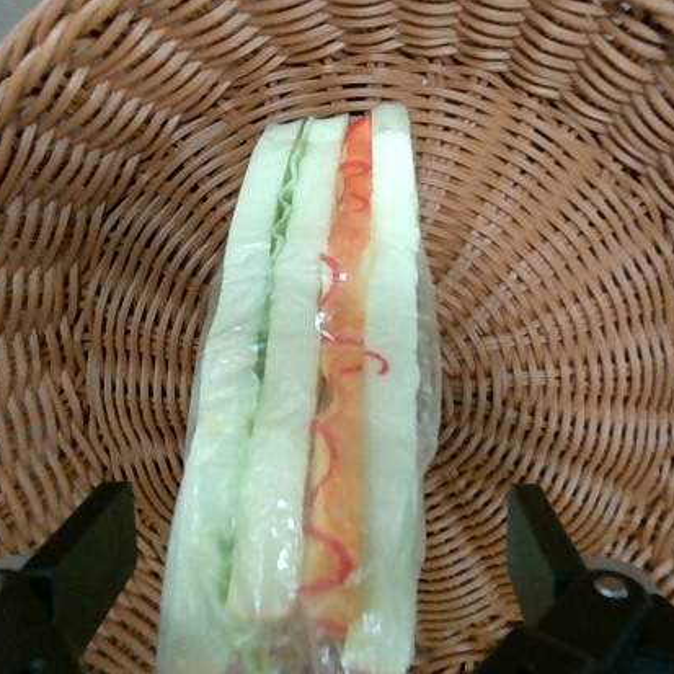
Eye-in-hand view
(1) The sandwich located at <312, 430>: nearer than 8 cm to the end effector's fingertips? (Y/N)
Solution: Y
